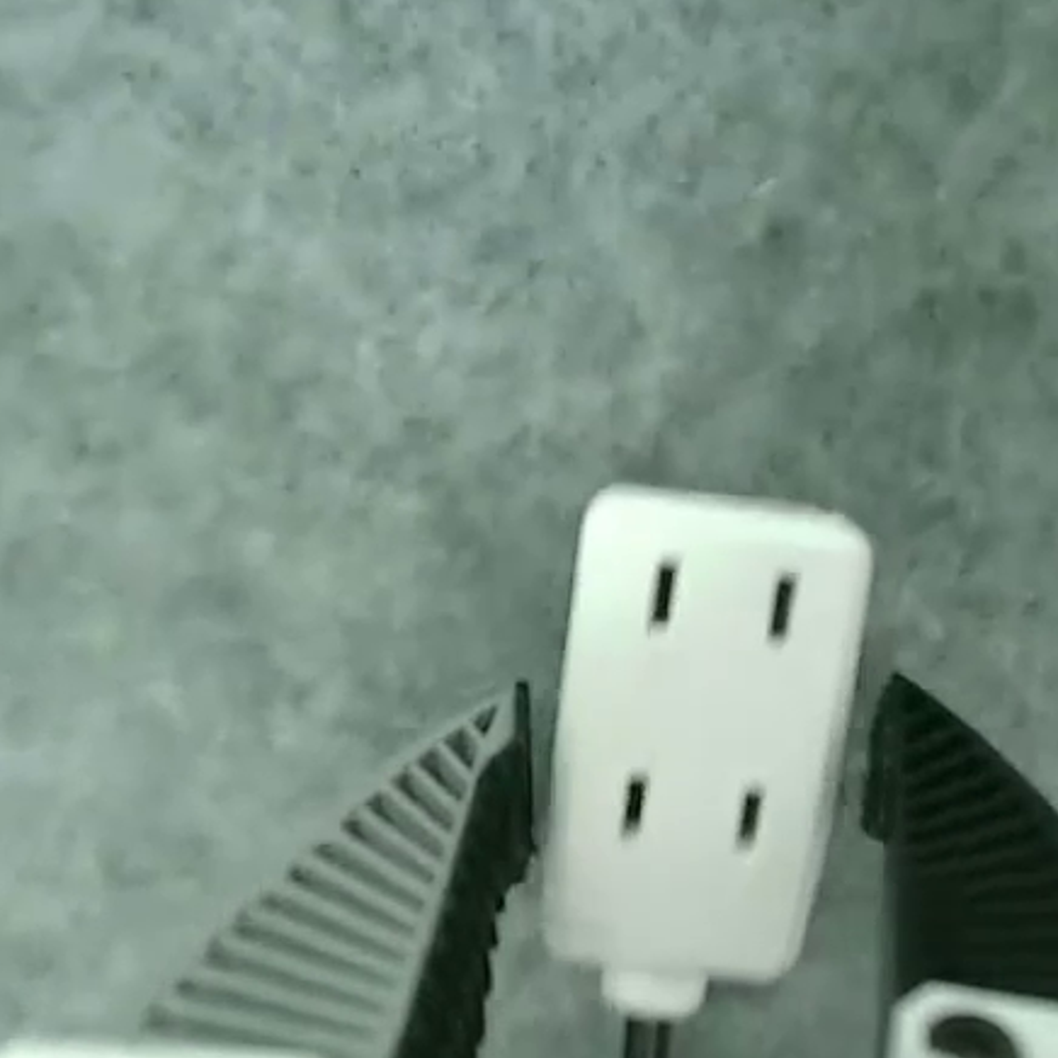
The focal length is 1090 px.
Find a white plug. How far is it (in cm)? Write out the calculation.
Location: (717, 607)
Endpoints: (557, 742), (836, 776)
Span in the image = sqrt((836 - 557)^2 + (776 - 742)^2) = 281 px
Real span ≈ 2.9 cm
Depth = focal length * real span / span in the image = 1090 * 2.9 / 281 = 11.2 cm
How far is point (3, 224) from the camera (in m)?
0.109
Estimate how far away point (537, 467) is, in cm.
12.4
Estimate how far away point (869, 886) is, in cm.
14.2
